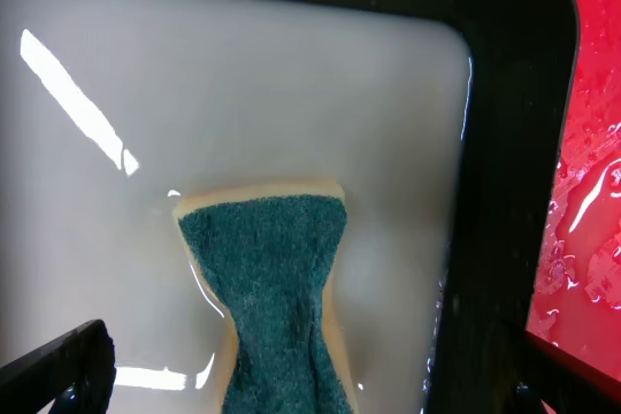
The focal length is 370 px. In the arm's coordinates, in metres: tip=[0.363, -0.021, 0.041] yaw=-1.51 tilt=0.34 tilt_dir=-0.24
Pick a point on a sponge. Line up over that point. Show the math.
Sponge: at (261, 230)
Going straight down, the gripper lands at: (288, 296)
Error right in the image ≈ -0.009 m
Error up in the image ≈ 0.023 m
Image right, in the arm's axes = (cos(yaw), sin(yaw)) = (cos(-1.51), sin(-1.51)) = (0.061, -0.998)
Image up, in the arm's axes = (-sin(yaw), cos(yaw)) = (0.998, 0.061)
Move = error right × image right + error up × image up = -0.009 × (0.061, -0.998) + 0.023 × (0.998, 0.061) = (0.022, 0.010) m
New position = tip + move = (0.363, -0.021) + (0.022, 0.010) = (0.385, -0.011) m
Length of the move = √(0.022² + 0.010²) = 0.024 m
Lined up already (within 0.02 m)? 0.024 ≥ 0.02, so no
